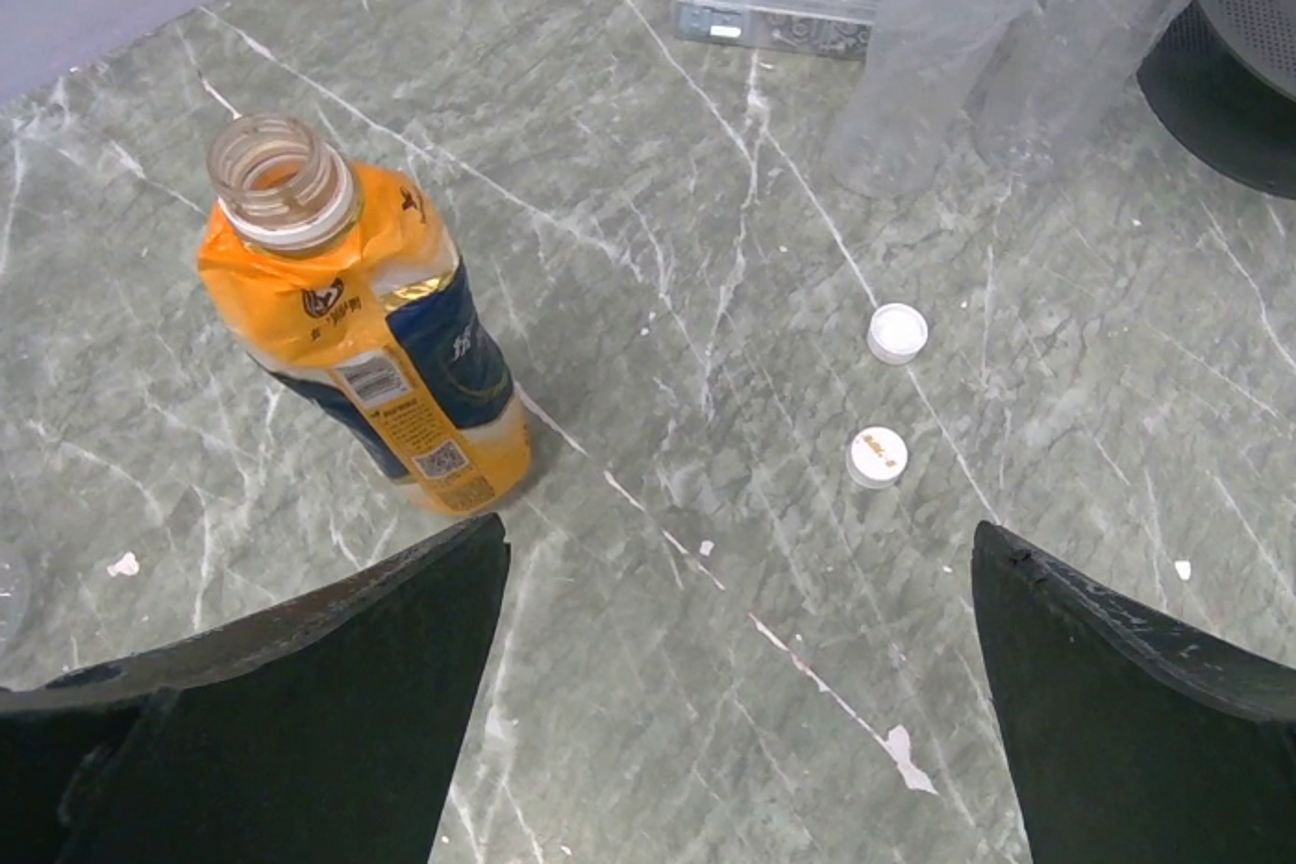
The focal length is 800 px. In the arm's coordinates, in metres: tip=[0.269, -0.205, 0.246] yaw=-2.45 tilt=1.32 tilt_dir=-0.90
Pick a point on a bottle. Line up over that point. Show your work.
Bottle: at (332, 272)
Going straight down, the gripper lands at: (703, 699)
Offset right in the image ≈ -0.108 m
Offset up in the image ≈ 0.083 m
Image right, in the arm's axes = (cos(yaw), sin(yaw)) = (cos(-2.45), sin(-2.45)) = (-0.770, -0.638)
Image up, in the arm's axes = (-sin(yaw), cos(yaw)) = (0.638, -0.770)
Move = offset right × image right + offset up × image up = -0.108 × (-0.770, -0.638) + 0.083 × (0.638, -0.770) = (0.136, 0.005) m
New position = tip + move = (0.269, -0.205) + (0.136, 0.005) = (0.405, -0.200) m
Distance to move = √(0.136² + 0.005²) = 0.136 m
Lined up already (within 0.02 m)? 0.136 ≥ 0.02, so no
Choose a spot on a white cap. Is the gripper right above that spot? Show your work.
White cap: at (878, 450)
Going straight down, the gripper lands at: (703, 699)
Offset right in the image ≈ 0.081 m
Offset up in the image ≈ 0.121 m
Image right, in the arm's axes = (cos(yaw), sin(yaw)) = (cos(-2.45), sin(-2.45)) = (-0.770, -0.638)
Image up, in the arm's axes = (-sin(yaw), cos(yaw)) = (0.638, -0.770)
Move = offset right × image right + offset up × image up = 0.081 × (-0.770, -0.638) + 0.121 × (0.638, -0.770) = (0.015, -0.145) m
New position = tip + move = (0.269, -0.205) + (0.015, -0.145) = (0.284, -0.350) m
Distance to move = √(0.015² + (-0.145)²) = 0.146 m
Lined up (within 0.02 m)? 0.146 ≥ 0.02, so no
